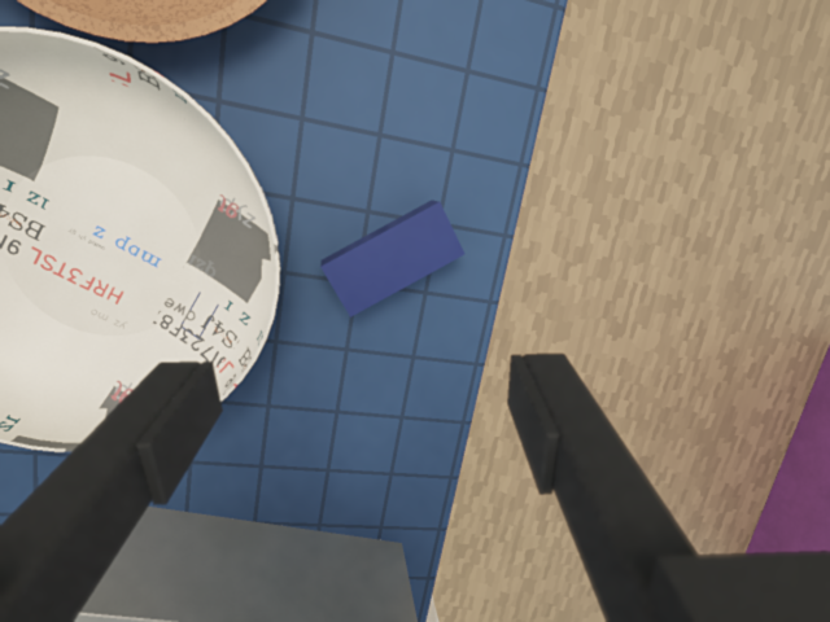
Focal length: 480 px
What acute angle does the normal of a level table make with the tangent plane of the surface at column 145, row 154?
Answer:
68 deg.
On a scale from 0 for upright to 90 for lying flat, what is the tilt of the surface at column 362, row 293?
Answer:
90 deg.
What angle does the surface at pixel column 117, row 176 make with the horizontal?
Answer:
0 deg.
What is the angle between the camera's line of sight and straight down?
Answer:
18 deg.
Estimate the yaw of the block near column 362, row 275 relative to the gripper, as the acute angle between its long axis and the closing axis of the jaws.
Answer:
26 deg.
